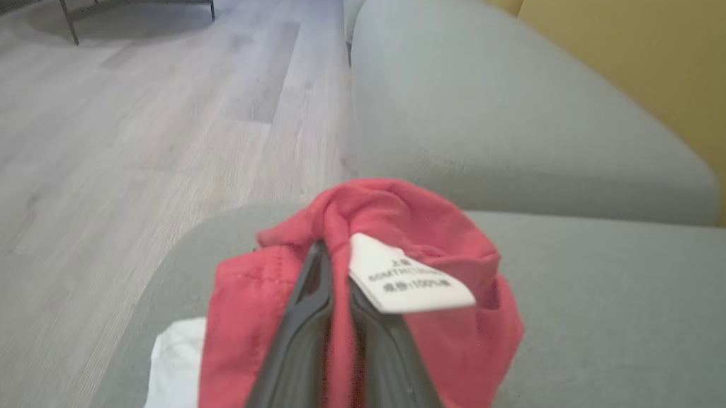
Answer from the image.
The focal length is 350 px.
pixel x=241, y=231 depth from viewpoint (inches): 12.5
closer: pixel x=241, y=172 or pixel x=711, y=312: pixel x=711, y=312
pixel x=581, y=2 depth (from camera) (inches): 37.6
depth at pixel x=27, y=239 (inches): 25.5
